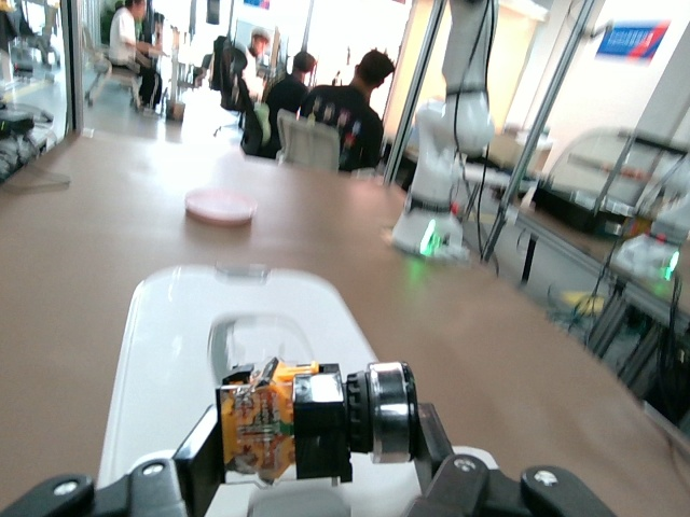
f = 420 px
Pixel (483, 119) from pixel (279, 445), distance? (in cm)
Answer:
approximately 104.2 centimeters
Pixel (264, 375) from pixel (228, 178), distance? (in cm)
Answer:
approximately 133.0 centimeters
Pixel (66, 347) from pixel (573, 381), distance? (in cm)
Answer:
approximately 82.9 centimeters
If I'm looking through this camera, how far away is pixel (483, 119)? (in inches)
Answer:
approximately 40.3 inches
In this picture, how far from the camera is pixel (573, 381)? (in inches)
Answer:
approximately 30.3 inches
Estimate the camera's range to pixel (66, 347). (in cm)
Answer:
approximately 55.3 centimeters
